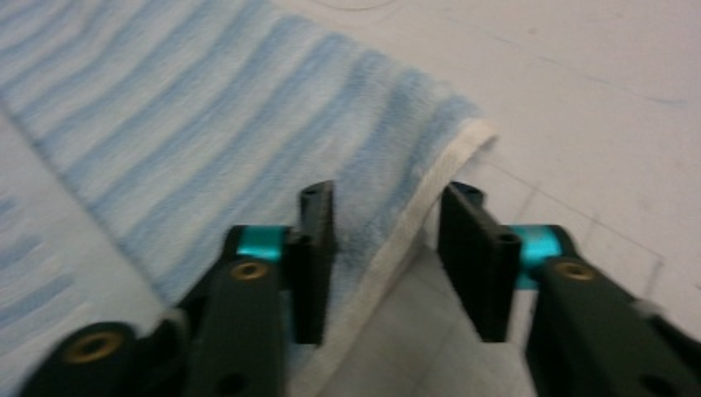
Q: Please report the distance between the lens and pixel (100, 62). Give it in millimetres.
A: About 153 mm.
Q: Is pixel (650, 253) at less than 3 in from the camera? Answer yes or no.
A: no
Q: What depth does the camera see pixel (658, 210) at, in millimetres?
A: Somewhere near 115 mm.
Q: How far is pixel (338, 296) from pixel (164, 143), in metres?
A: Around 0.090 m, point to point.
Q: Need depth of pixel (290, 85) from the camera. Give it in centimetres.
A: Roughly 13.4 cm from the viewpoint.
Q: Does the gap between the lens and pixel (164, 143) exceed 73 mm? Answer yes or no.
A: yes
